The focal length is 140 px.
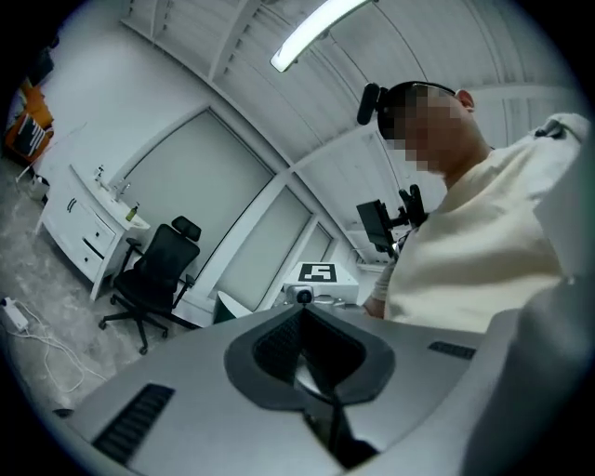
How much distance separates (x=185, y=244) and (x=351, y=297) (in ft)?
5.812

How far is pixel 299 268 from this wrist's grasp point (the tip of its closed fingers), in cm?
11.2

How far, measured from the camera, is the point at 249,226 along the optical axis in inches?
75.65

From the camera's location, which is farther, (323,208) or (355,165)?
(323,208)

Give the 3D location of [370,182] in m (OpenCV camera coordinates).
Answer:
(1.067, -0.831, 1.939)

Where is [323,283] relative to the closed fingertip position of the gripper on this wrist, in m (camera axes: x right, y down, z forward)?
(0.022, 0.006, 0.065)

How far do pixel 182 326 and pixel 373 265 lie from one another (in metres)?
4.039

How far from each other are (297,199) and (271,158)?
860 mm

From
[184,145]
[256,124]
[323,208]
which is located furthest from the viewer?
[323,208]

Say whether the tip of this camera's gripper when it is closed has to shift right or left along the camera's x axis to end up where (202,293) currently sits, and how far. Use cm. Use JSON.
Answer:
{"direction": "left", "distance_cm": 124.6}

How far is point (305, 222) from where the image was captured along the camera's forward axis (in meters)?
2.713

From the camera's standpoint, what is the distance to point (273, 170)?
7.389ft

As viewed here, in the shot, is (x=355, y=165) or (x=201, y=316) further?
(x=355, y=165)

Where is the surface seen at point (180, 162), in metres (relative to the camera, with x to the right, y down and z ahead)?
(-1.578, -0.991, 1.394)

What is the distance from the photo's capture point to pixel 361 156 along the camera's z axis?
1672mm

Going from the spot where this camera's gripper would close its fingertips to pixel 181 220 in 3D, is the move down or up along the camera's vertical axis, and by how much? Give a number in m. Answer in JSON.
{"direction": "up", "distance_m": 0.238}

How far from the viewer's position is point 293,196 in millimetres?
2517

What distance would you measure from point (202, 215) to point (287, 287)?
6.465ft

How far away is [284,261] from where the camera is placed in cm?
240.6

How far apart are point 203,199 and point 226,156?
74.0 cm

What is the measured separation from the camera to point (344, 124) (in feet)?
4.626

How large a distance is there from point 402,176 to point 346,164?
31.67 inches

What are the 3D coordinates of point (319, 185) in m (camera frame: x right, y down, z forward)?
(0.344, -0.939, 2.453)

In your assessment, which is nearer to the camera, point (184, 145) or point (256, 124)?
point (184, 145)

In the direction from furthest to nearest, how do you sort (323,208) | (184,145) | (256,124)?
(323,208) → (256,124) → (184,145)

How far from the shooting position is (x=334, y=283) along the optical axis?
0.567 feet

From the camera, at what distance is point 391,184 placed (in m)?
1.779
